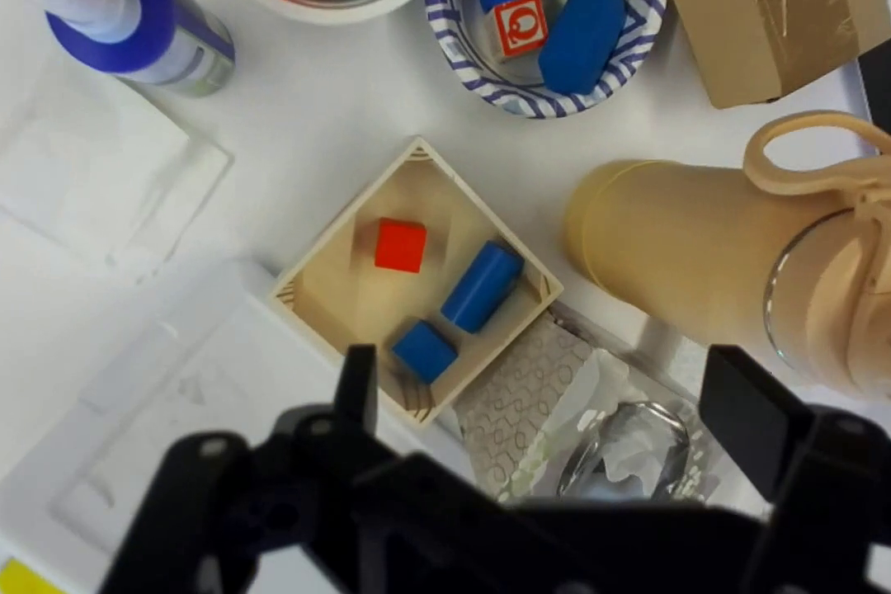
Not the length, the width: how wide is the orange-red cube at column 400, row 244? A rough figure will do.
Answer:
3 cm
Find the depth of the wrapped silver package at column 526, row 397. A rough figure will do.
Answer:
37 cm
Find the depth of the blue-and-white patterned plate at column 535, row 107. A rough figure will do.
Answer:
38 cm
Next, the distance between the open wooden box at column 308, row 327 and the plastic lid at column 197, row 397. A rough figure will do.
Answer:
10 cm
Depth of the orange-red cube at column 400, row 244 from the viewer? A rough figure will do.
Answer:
40 cm
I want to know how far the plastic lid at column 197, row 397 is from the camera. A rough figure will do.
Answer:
43 cm
